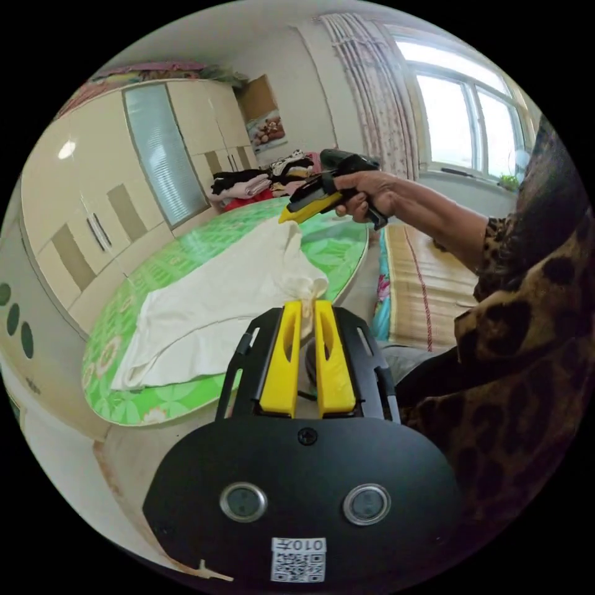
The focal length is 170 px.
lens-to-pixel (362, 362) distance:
76 millimeters
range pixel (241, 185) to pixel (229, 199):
172 millimeters
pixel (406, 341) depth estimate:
521 millimeters
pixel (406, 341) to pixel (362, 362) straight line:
568 millimeters
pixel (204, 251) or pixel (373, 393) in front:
Pixel (373, 393)
